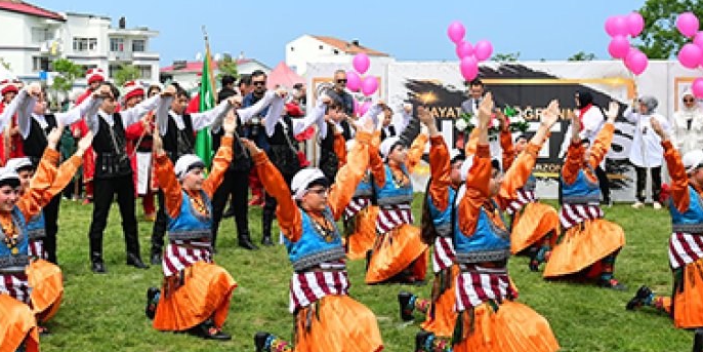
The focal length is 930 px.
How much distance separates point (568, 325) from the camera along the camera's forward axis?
28.0 ft

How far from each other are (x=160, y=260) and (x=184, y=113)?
6.17ft

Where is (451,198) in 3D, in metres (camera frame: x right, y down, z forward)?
(0.81, 0.19, 7.83)

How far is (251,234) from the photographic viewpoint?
13.2 metres

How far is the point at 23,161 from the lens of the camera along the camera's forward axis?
744 cm

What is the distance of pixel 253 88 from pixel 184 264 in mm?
4920

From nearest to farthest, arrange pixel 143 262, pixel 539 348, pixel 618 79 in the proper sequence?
pixel 539 348 → pixel 143 262 → pixel 618 79

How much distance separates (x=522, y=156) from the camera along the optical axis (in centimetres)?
716

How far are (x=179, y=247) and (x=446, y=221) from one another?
7.54ft

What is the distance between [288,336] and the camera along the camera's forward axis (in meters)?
8.00

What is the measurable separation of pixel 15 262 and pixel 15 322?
0.57 m

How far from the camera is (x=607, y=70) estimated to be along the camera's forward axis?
17.4 m

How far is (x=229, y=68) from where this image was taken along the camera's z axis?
3057 inches

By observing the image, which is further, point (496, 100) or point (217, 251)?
point (496, 100)

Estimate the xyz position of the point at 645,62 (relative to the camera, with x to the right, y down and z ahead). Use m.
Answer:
(4.09, -1.59, 13.74)

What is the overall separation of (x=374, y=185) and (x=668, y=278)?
335 centimetres

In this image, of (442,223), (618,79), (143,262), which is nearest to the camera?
(442,223)

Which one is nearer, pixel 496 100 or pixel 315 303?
pixel 315 303

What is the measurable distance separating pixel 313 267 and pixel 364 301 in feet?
10.0

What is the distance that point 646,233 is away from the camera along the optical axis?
13542 millimetres

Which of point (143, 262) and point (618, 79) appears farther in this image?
point (618, 79)

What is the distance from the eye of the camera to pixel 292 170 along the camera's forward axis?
12.7 metres

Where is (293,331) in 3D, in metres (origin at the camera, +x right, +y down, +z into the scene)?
(-0.46, 1.23, 7.34)
